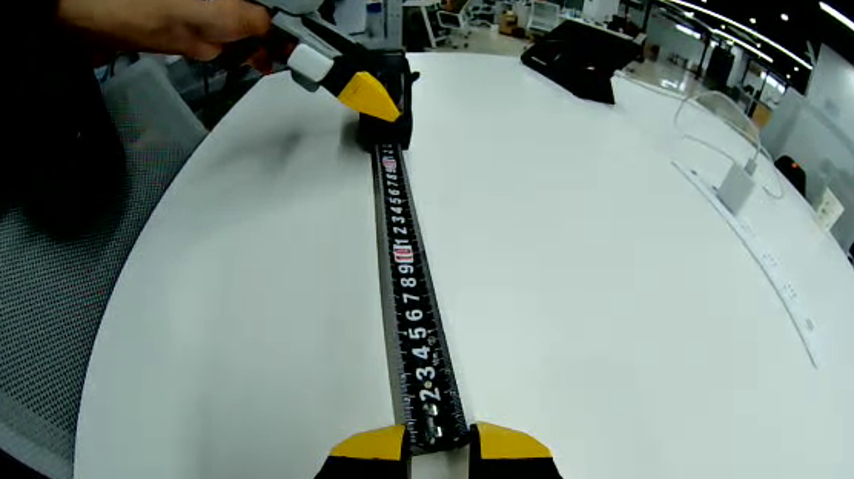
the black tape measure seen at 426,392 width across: 1.0 inches
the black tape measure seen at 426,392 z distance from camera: 4.7 inches
